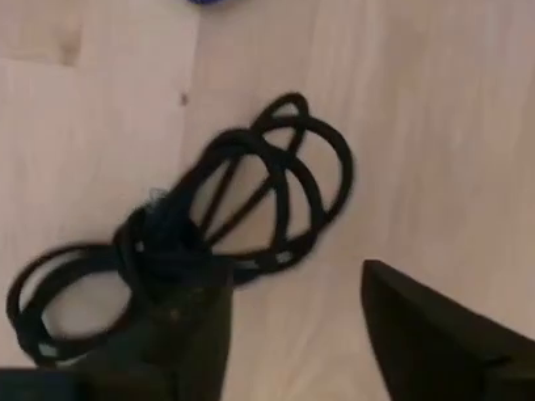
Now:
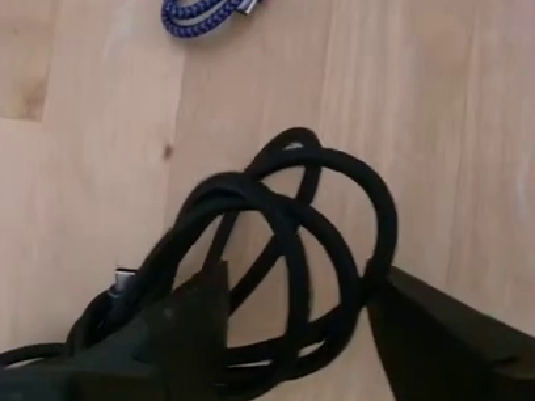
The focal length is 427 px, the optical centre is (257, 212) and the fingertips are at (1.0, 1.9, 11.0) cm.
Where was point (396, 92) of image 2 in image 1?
[369, 59]
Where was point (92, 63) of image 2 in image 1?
[120, 20]
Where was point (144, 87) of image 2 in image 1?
[165, 43]
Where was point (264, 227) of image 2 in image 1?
[262, 166]
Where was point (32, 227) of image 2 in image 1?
[73, 153]
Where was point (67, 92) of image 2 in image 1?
[99, 44]
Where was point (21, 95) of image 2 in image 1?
[59, 44]
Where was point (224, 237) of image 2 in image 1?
[232, 172]
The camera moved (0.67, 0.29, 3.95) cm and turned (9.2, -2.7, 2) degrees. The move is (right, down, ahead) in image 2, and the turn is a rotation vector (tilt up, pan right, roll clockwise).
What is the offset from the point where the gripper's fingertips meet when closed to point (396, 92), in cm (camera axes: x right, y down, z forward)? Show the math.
Same point in image 1: (369, 59)
Lens distortion: small
Without the rotation = (369, 59) rotated by (-9.2, 2.7, -2) degrees = (381, 127)
Disparity in y = 127 - 92 = 35 px
Pixels from centre = 127 - 212 = -85 px
Depth = (focal length * move down - pixels from centre * move ahead) / disparity = (427 * 0.29 - (-85) * 3.95) / 35 = (123.83 - (-335.75)) / 35 = 459.58 / 35 = 13.1 cm
Right of the camera = (x - centre x) * depth / focal length = (396 - 257) * 13.1 / 427 = 4.3 cm
Down from the camera = (y - centre y) * depth / focal length = (92 - 212) * 13.1 / 427 = -3.7 cm
From the fingertips = (right, down, depth) - fingertips = (4.3, -3.7, 13.1) - (1.0, 1.9, 11.0) = (3.3, -5.6, 2.1) cm
Between the fingers? no
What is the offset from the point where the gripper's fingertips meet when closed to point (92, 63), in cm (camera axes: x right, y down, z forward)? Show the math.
Same point in image 1: (120, 20)
Lens distortion: small
Without the rotation = (120, 20) rotated by (-9.2, 2.7, -2) degrees = (144, 104)
Disparity in x = 144 - 92 = 52 px
Pixels from centre = 144 - 257 = -113 px
Depth = (focal length * move right - pixels from centre * move ahead) / disparity = (427 * 0.67 - (-113) * 3.95) / 52 = (286.09 - (-446.35)) / 52 = 732.44 / 52 = 14.1 cm
Right of the camera = (x - centre x) * depth / focal length = (92 - 257) * 14.1 / 427 = -5.4 cm
Down from the camera = (y - centre y) * depth / focal length = (63 - 212) * 14.1 / 427 = -4.9 cm
From the fingertips = (right, down, depth) - fingertips = (-5.4, -4.9, 14.1) - (1.0, 1.9, 11.0) = (-6.4, -6.8, 3.1) cm
Between the fingers? no
